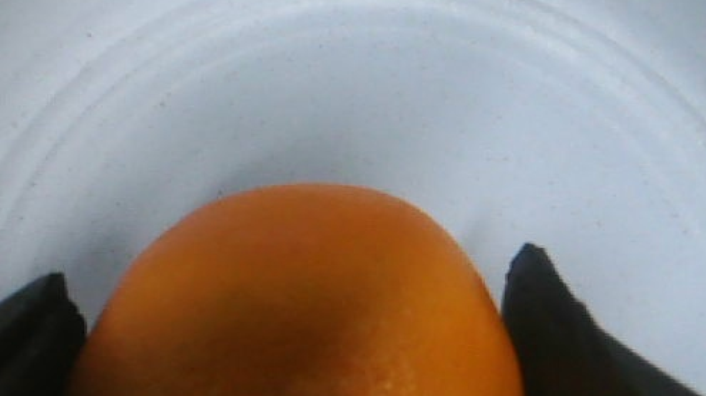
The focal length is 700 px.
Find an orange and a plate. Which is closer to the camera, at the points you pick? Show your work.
Orange: at (297, 379), depth ~ 8.6 cm
Plate: at (471, 43), depth ~ 17.6 cm
Depths: 8.6 < 17.6
Closer: orange
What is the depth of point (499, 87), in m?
0.17
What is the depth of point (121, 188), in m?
0.17
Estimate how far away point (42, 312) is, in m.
0.09
